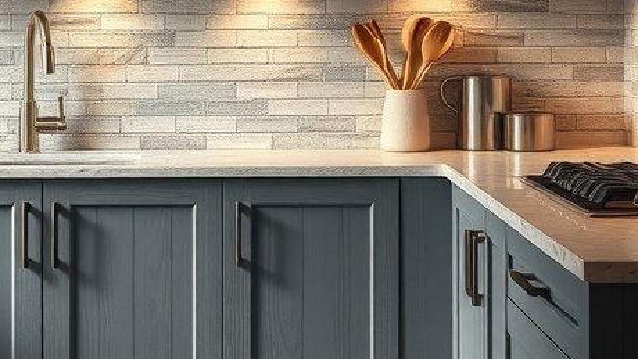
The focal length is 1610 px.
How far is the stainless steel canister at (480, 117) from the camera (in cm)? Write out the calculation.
Edge pixels: (475, 73), (475, 151)
Physical size across the line of sight ≈ 22.6 cm
Size in the image = 151 − 73 = 78 px
Distance from the camera = focal length × physical size / size in the image = 1610 × 22.6 / 78 = 466.5 cm
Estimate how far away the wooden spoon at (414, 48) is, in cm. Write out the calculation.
Edge pixels: (419, 16), (410, 90)
Physical size across the line of sight ≈ 21.7 cm
Size in the image = √((419 − 410)² + (90 − 16)²) = 75 px
Distance from the camera = focal length × physical size / size in the image = 1610 × 21.7 / 75 = 465.8 cm
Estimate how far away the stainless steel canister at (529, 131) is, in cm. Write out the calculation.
Edge pixels: (503, 131), (555, 131)
Physical size across the line of sight ≈ 14.8 cm
Size in the image = 555 − 503 = 52 px
Distance from the camera = focal length × physical size / size in the image = 1610 × 14.8 / 52 = 458.2 cm
